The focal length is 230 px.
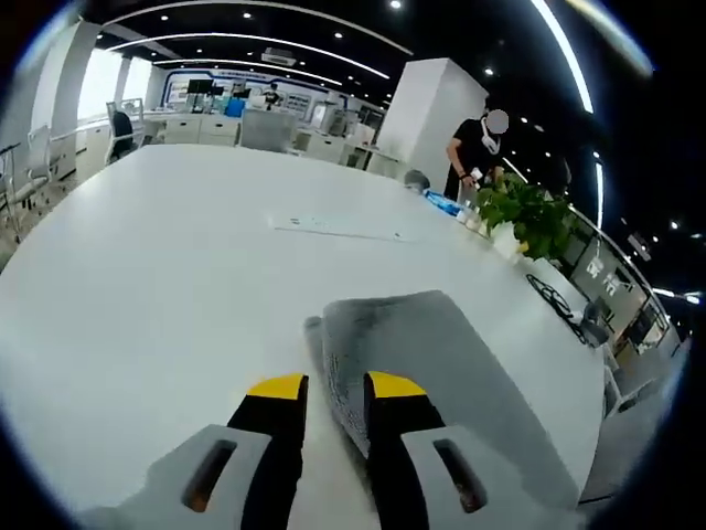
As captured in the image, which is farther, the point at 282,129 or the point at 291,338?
the point at 282,129

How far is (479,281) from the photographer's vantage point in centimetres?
42.4

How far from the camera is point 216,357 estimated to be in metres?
0.15

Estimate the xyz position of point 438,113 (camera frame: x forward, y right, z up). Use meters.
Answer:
(2.493, 1.264, 2.117)

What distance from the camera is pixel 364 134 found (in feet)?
9.38

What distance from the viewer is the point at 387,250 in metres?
0.39

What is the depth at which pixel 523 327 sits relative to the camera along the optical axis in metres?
0.34

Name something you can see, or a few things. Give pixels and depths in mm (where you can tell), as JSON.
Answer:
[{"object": "grey towel", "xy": [441, 353]}, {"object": "long white strip", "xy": [337, 226], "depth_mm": 396}, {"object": "white table", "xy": [164, 254], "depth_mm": 207}, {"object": "green potted plant", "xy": [530, 215], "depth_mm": 549}]

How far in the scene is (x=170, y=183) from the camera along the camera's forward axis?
0.34 m

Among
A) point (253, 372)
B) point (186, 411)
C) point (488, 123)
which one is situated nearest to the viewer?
point (186, 411)

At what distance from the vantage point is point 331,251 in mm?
328

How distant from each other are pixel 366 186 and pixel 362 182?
0.117 ft

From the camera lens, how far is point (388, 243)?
0.41 metres

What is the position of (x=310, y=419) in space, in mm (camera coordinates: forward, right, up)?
(136, -25, -104)

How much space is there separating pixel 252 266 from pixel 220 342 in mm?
105

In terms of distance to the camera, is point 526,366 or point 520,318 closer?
point 526,366

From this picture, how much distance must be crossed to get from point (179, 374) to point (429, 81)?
377.5 centimetres

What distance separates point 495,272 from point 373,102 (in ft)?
19.12
